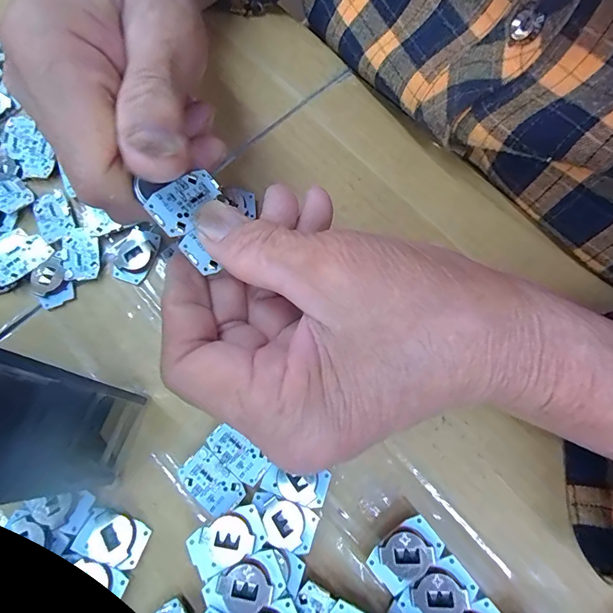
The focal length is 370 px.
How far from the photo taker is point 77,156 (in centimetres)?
12.2

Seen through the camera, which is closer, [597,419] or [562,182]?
[597,419]

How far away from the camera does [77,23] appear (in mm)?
116

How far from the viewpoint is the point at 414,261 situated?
10.6cm

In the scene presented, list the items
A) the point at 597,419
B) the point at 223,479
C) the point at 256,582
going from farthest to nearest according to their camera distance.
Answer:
the point at 223,479
the point at 256,582
the point at 597,419

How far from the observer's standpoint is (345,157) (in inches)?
8.59

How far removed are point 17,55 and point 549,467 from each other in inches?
10.21

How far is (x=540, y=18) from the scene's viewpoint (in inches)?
5.99

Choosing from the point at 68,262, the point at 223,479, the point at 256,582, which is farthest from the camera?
the point at 68,262

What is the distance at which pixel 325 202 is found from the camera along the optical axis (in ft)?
0.491

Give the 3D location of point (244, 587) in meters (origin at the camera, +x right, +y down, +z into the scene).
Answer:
(-0.024, 0.109, 0.141)

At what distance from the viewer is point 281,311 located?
0.478 feet

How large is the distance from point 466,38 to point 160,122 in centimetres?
15.2

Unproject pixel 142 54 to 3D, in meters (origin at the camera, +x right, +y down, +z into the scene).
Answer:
(-0.056, -0.085, 0.124)

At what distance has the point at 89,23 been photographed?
0.389 feet

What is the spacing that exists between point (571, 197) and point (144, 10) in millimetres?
198

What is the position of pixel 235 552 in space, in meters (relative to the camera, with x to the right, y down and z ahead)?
(-0.028, 0.097, 0.145)

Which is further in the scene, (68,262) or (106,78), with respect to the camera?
(68,262)

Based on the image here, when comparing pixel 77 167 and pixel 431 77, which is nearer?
pixel 77 167

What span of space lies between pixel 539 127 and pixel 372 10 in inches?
4.99

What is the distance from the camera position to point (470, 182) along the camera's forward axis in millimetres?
210

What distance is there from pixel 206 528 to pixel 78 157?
14.6cm

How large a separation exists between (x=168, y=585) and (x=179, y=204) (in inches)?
6.32
